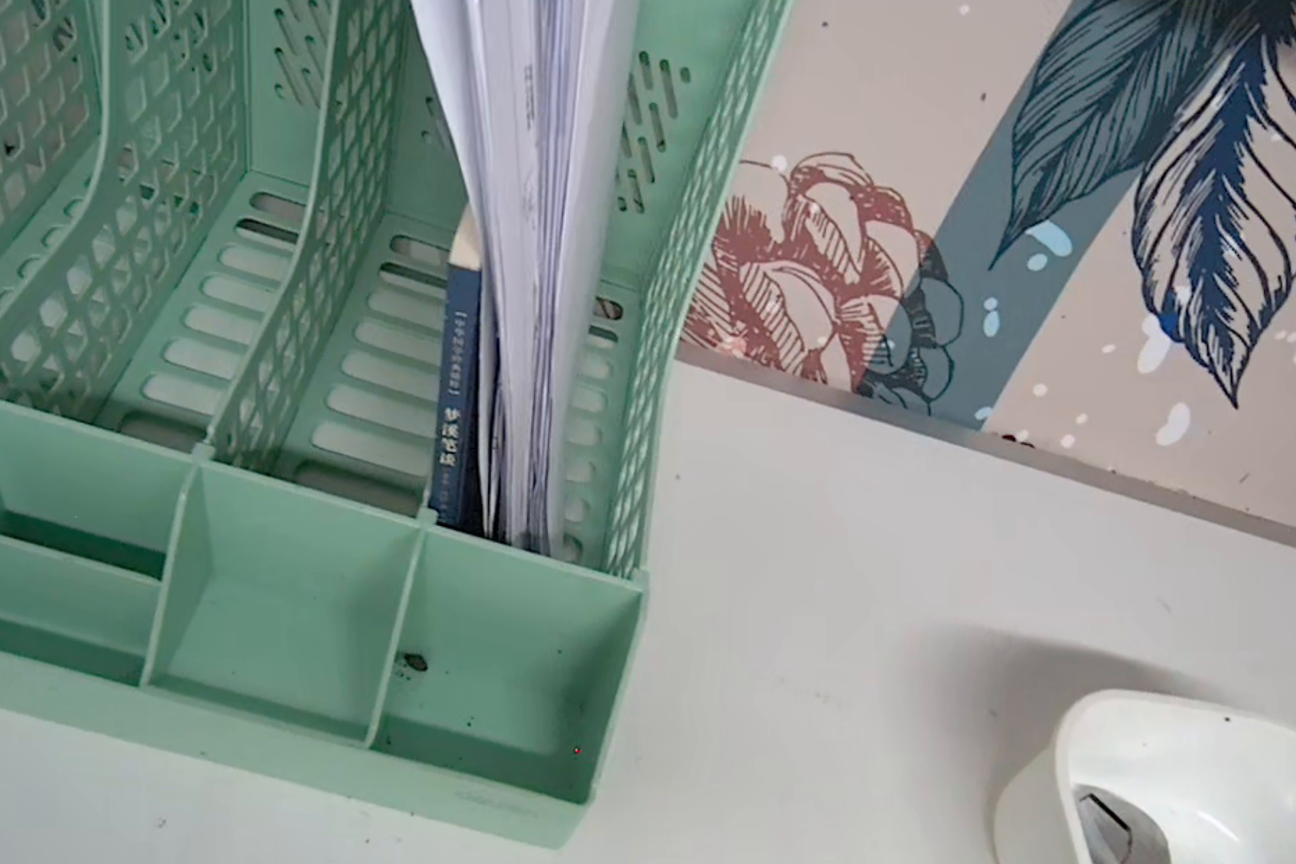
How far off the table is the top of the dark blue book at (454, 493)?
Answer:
18.7 centimeters
